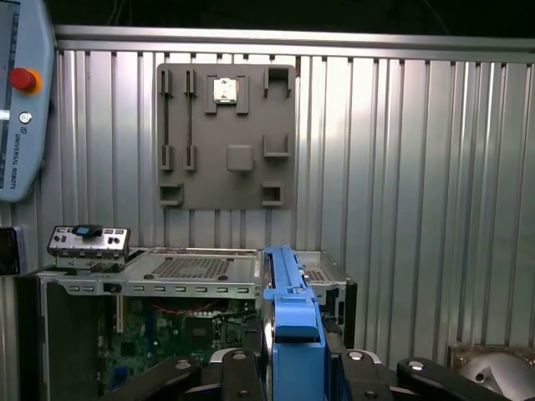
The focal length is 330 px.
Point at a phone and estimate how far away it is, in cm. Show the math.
Pixel: (12, 238)
Edges: (13, 226), (13, 275)
Apparent span = 275 - 226 = 49 px
Real span ~ 7.6 cm
Depth = focal length * real span / apparent span = 330 * 7.6 / 49 = 51.2 cm
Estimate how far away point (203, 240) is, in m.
0.517
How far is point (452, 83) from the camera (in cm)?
50.7
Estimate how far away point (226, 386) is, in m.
0.093
